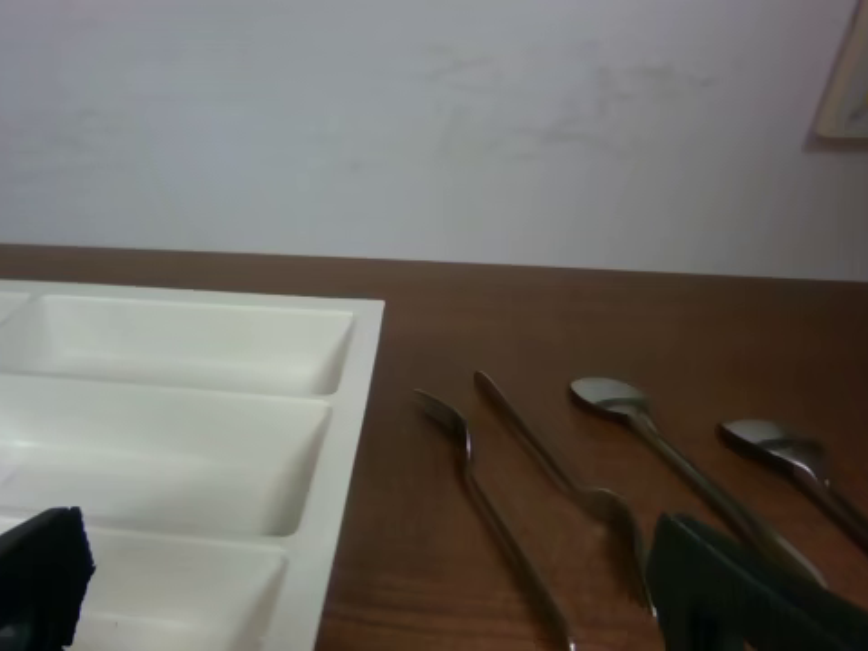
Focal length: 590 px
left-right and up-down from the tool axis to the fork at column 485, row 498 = Right by 68 millimetres, then down by 153 millimetres.
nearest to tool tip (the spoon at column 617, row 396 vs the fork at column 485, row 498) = The fork.
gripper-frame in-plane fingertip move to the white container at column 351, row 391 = Left by 7 millimetres, then down by 101 millimetres.
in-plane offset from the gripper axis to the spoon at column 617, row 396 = Right by 175 millimetres, then down by 143 millimetres.
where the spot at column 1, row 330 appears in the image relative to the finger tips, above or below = Above.
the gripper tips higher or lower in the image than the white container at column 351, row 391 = Lower.
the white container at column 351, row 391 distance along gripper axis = 213 millimetres.
